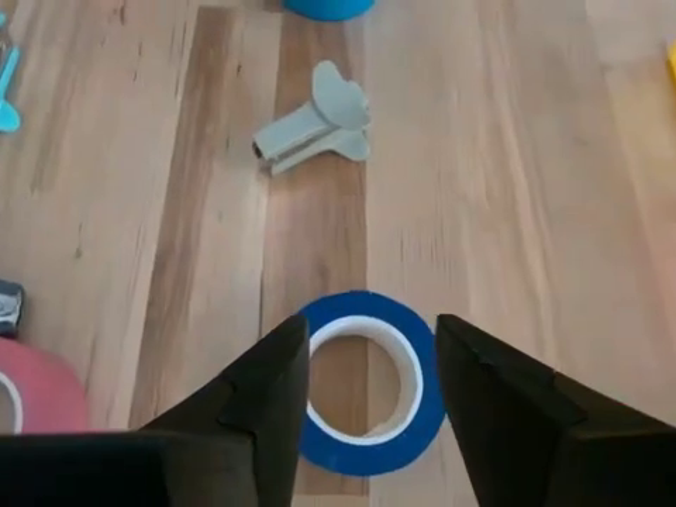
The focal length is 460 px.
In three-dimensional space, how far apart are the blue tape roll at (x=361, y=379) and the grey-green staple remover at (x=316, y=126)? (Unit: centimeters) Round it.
11 cm
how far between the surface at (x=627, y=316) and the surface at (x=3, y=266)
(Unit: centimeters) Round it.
26 cm
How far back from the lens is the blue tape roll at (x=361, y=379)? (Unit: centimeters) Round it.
18 cm
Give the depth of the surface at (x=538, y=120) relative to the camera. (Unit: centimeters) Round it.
23 cm
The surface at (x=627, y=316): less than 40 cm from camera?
Yes
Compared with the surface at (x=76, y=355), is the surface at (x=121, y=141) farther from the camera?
Yes
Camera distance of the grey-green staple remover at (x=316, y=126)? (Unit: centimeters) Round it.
19 cm
